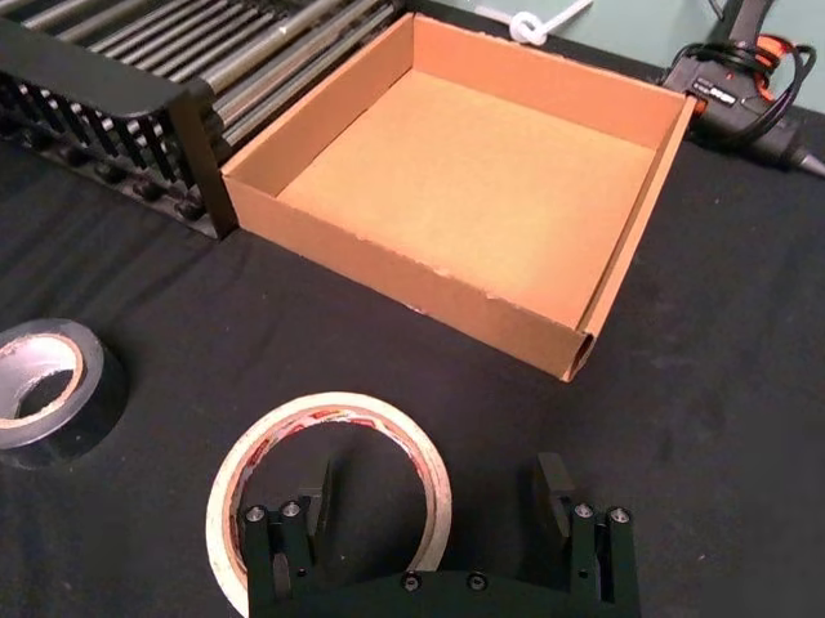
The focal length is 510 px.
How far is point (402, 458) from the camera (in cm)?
21.3
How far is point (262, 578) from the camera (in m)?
0.139
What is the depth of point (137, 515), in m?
0.198
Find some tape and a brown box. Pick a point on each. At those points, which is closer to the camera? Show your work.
Tape: pixel (41, 350), depth ≈ 22.1 cm
Brown box: pixel (473, 174), depth ≈ 31.5 cm
Compare the depths: 22.1 < 31.5
Closer to the camera: tape
